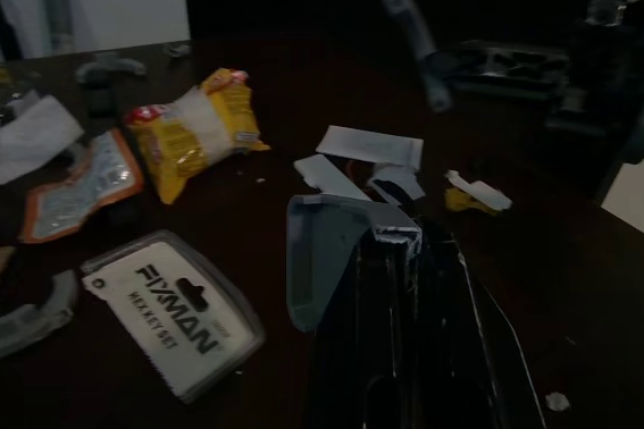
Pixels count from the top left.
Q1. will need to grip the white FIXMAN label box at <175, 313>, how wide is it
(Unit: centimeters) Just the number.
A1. 6

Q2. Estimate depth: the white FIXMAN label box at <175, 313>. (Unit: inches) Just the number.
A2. 10

